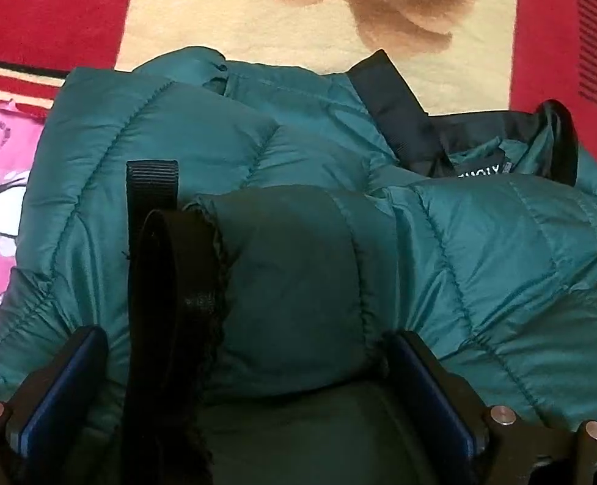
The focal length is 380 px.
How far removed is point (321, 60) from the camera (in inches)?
8.51

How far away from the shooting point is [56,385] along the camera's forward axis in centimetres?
6.8

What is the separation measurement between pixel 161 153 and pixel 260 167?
1.46 inches

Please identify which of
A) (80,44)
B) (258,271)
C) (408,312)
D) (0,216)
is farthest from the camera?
(80,44)

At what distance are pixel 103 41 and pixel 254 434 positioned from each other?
242 mm

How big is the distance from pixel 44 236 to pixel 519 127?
277mm

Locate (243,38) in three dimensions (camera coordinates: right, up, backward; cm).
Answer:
(-3.1, 12.7, -20.9)

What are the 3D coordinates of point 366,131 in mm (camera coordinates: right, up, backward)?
(39, 61, -202)

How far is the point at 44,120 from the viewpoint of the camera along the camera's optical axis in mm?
204

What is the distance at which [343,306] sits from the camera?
103mm

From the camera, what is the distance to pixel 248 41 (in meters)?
0.210

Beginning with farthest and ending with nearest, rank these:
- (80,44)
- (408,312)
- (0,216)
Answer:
(80,44), (0,216), (408,312)

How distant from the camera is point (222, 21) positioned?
204mm

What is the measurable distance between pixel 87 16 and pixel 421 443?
28.4 centimetres

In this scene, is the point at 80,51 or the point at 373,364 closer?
the point at 373,364

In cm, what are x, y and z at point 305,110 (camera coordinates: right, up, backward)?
(0.5, 7.2, -19.7)

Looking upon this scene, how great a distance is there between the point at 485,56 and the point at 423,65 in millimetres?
52

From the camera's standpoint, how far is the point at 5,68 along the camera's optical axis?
7.10 inches

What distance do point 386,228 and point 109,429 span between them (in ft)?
0.326

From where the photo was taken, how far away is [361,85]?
8.12 inches

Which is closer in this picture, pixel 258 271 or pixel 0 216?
pixel 258 271

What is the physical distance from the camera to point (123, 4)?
192mm

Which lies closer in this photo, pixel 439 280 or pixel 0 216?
pixel 439 280
